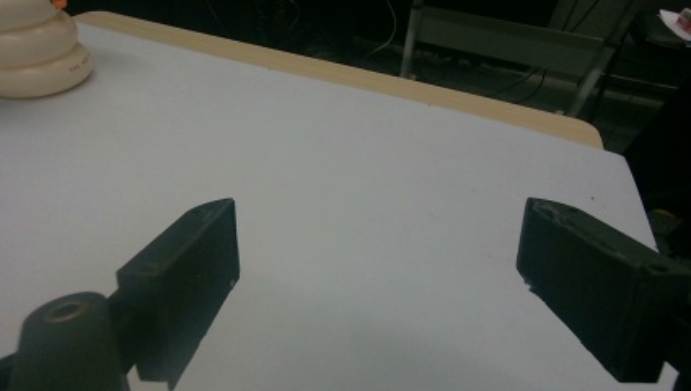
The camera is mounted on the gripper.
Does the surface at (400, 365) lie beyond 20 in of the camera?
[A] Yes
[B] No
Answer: [B]
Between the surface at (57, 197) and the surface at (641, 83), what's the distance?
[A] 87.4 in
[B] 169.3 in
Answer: [A]
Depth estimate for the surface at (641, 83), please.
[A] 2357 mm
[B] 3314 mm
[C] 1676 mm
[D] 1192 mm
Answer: [C]
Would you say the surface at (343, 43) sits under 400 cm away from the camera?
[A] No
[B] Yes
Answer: [B]
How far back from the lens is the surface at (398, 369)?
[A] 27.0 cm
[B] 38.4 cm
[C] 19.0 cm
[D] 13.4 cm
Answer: [C]
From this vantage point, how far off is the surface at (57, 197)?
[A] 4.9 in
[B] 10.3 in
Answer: [B]
